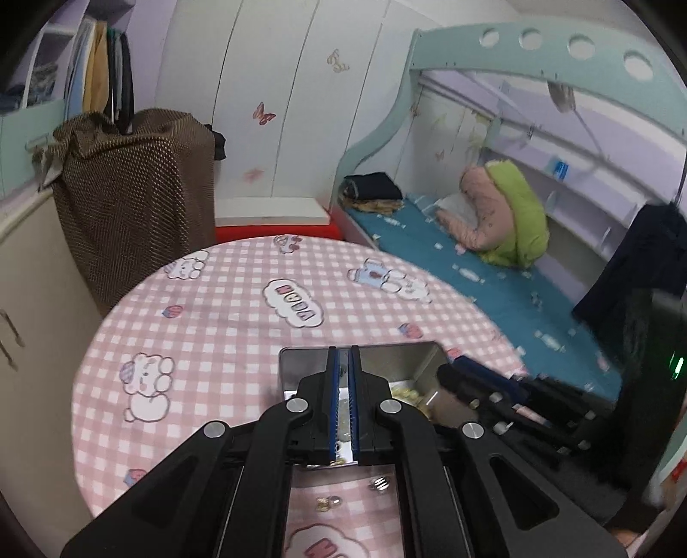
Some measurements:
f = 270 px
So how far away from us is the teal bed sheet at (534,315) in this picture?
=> 100.1 centimetres.
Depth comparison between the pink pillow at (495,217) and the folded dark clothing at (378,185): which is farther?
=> The folded dark clothing.
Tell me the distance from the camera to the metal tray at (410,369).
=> 25.5 centimetres.
